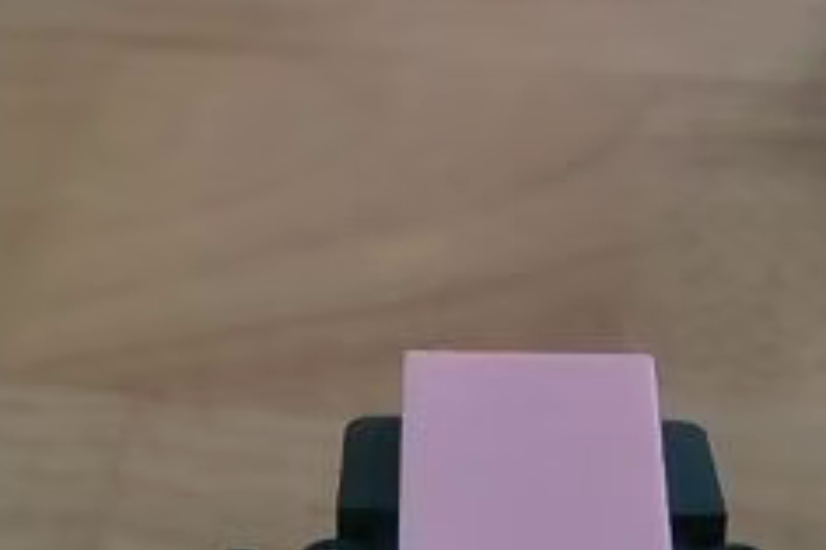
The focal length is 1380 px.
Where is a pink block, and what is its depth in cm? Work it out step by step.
Position in the image: (537, 534)
Edges: (400, 521), (666, 521)
Size in the image = 666 - 400 = 266 px
Actual size: about 2.9 cm
Depth = focal length * actual size / size in the image = 1380 * 2.9 / 266 = 15.0 cm
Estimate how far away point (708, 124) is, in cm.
24.1
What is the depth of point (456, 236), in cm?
23.3
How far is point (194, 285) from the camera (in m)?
0.235
